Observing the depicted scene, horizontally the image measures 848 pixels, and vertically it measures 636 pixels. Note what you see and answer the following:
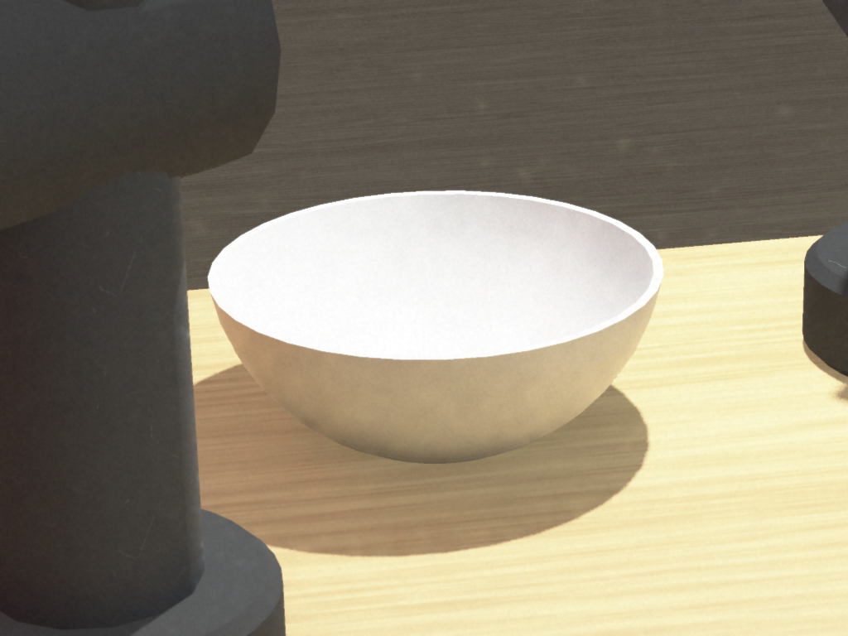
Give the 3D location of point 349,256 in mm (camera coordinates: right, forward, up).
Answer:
(-26, 943, 21)

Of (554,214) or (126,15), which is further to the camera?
(554,214)

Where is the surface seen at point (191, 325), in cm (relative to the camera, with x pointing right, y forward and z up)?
(-8.4, 98.4, -0.3)

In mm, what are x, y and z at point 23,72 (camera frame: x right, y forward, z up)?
(-92, 630, 57)

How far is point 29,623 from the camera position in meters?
0.711

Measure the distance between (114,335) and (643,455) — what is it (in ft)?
0.814

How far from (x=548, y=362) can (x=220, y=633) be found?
16.5cm

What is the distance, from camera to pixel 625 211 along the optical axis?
280.7cm

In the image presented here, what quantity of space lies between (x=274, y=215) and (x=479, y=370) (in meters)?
2.013

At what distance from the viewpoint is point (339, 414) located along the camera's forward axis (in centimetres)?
84.0

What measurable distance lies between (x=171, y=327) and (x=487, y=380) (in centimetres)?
15.4

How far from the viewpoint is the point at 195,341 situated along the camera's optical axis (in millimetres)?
971

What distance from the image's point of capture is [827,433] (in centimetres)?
88.7

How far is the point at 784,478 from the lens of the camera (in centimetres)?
85.8

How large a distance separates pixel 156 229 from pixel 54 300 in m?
0.031

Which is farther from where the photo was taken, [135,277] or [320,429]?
[320,429]

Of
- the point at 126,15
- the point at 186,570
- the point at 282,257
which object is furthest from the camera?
the point at 282,257

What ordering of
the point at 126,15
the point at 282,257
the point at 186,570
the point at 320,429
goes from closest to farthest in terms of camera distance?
the point at 126,15
the point at 186,570
the point at 320,429
the point at 282,257

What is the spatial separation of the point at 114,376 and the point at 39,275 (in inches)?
1.31

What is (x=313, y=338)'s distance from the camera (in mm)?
926

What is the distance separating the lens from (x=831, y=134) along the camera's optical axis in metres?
3.014

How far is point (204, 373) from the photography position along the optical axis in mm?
944
